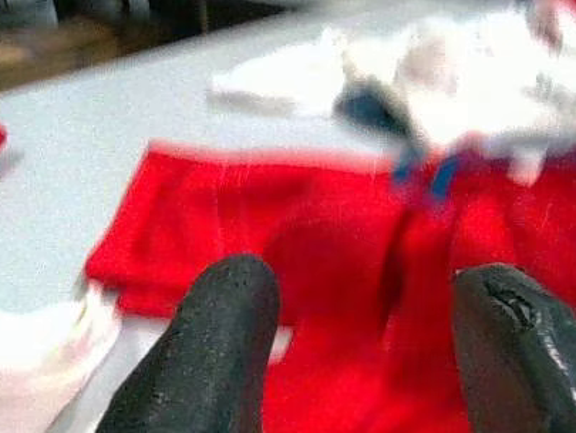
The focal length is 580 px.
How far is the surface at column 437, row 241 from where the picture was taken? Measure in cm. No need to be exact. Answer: 22
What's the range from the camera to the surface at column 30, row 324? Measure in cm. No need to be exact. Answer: 22
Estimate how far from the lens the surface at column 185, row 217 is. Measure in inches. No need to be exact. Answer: 12
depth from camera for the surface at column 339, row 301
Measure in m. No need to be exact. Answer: 0.23
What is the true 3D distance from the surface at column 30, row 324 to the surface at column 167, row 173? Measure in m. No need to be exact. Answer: 0.15
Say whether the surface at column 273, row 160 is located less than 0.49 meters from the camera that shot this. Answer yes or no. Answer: yes
